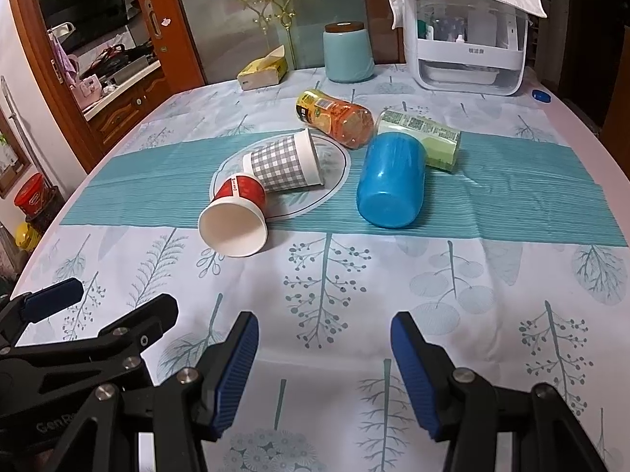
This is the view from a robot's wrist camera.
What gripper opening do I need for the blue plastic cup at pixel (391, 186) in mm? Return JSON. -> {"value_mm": 66}
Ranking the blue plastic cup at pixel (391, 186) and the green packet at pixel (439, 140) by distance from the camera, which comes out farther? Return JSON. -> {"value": "green packet"}
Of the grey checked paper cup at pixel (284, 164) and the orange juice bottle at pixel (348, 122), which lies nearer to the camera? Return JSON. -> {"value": "grey checked paper cup"}
